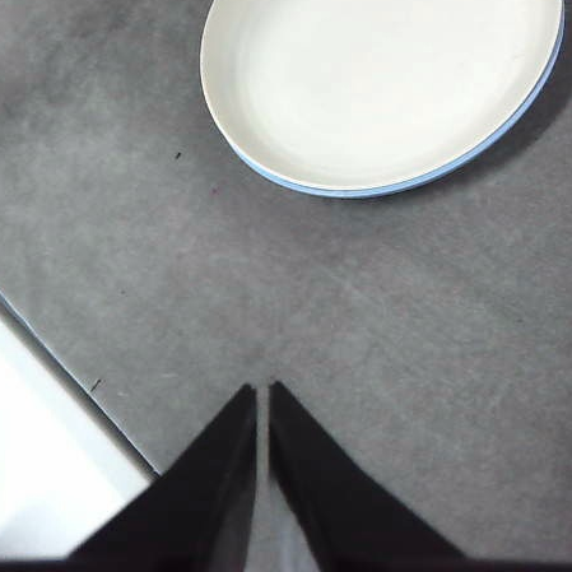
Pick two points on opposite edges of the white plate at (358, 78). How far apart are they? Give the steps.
Real size ≈ 19.5 cm
Opposite edges: (201, 78), (545, 78)
Size in pixels = 545 − 201 = 344 px
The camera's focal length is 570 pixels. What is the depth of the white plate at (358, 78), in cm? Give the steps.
Depth = focal length × real size / size in pixels = 570 × 19.5 / 344 = 32.3 cm
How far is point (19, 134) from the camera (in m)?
0.46
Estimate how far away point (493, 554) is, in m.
0.25
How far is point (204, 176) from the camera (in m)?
0.38
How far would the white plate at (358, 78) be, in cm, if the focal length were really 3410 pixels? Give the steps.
Depth = focal length × real size / size in pixels = 3410 × 19.5 / 344 = 193.3 cm
